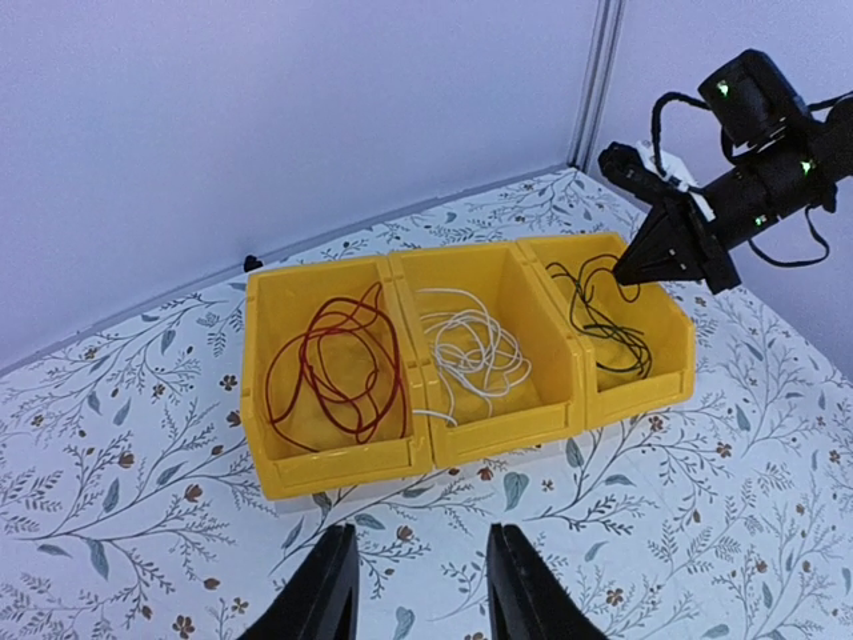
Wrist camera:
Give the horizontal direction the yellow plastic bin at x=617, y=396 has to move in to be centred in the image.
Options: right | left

left

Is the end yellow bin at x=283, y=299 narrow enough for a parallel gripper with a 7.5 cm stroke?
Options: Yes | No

No

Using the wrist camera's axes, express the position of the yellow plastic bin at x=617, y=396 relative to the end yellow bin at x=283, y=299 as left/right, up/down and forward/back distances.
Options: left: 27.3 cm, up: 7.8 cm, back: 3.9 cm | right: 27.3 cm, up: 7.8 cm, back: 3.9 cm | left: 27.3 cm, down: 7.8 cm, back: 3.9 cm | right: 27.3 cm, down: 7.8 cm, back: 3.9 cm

right: 27.3 cm, down: 7.8 cm, back: 3.9 cm

